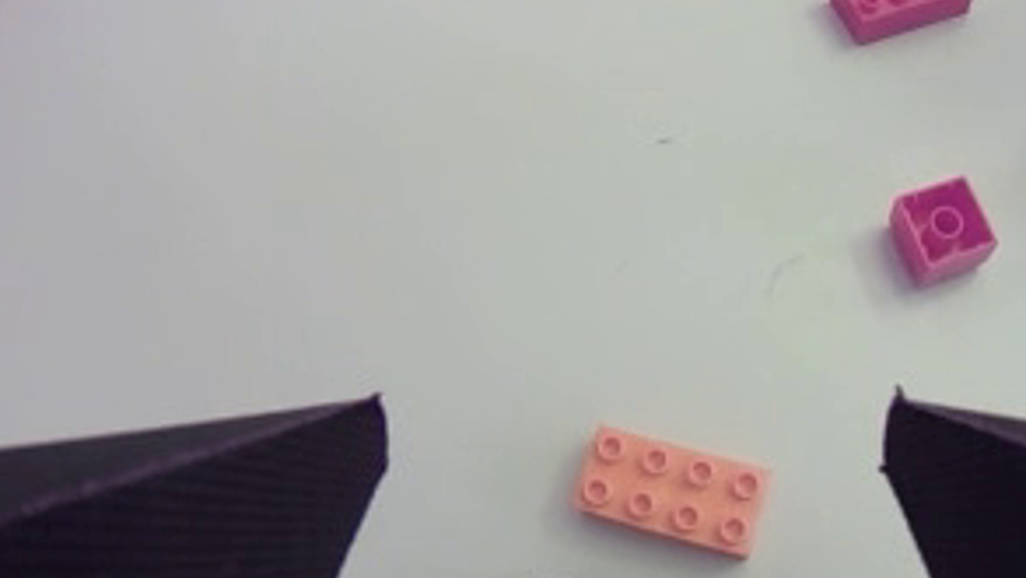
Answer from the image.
Prompt: What length does the orange brick have in centimetres? Reply in plain English.
Response: My estimate is 6.2 centimeters.

